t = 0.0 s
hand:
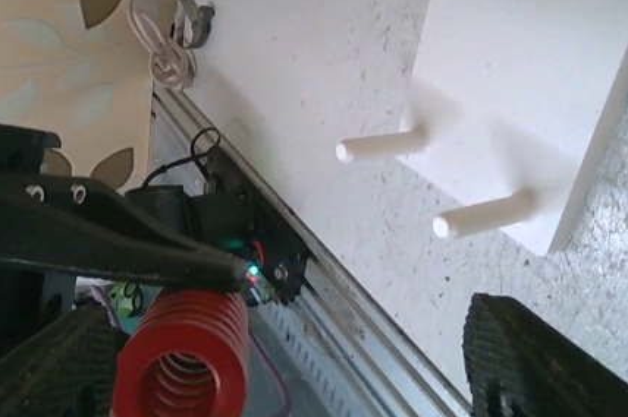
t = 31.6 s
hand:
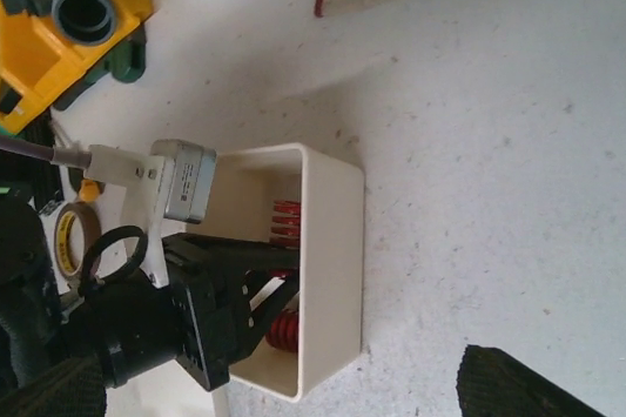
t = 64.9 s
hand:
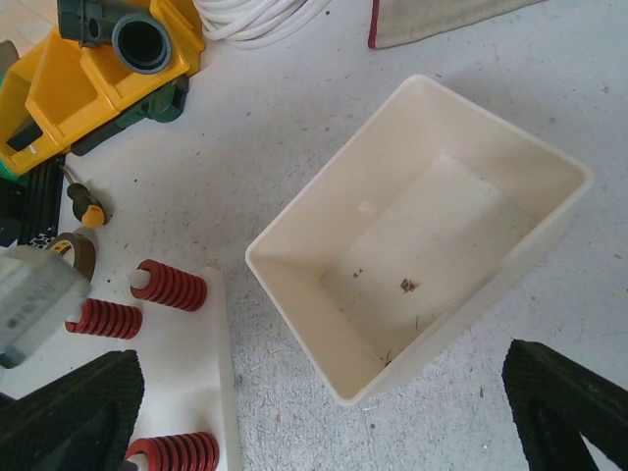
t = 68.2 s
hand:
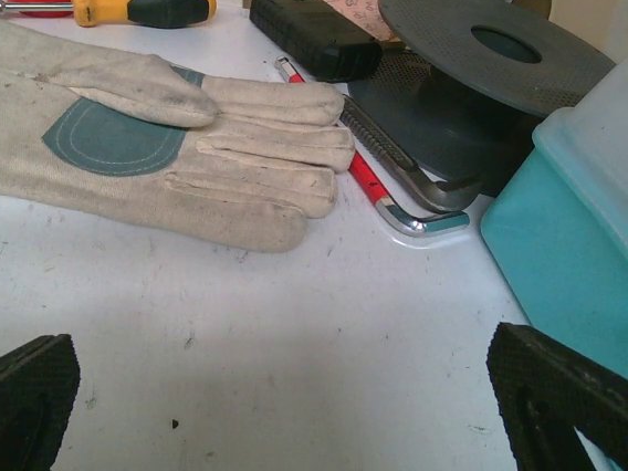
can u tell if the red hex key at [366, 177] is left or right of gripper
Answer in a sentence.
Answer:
The answer is right.
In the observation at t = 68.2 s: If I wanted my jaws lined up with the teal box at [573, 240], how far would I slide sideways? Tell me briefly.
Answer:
13.7 cm right, approximately.
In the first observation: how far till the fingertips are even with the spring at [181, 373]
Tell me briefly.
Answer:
The spring at [181, 373]: 3.0 cm.
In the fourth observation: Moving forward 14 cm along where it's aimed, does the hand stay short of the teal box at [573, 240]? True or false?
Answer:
False.
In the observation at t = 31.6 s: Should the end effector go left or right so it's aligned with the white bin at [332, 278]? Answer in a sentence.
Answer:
It's right for the white bin at [332, 278].
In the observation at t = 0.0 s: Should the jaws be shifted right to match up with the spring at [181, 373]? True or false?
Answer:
False.
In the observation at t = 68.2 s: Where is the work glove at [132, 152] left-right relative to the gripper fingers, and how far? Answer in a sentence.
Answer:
It's 7.6 cm left.
